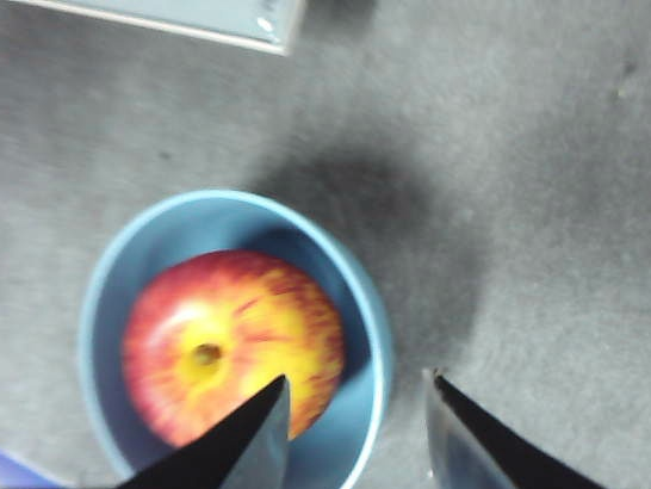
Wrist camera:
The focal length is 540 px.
Q1. To open up the sideways distance to the apple, should the arm shift left or right as seen by the wrist camera?
A1. Right.

Q2. In which direction, right or left, would the apple travel across the frame if it were brought toward the middle?
A2. Right.

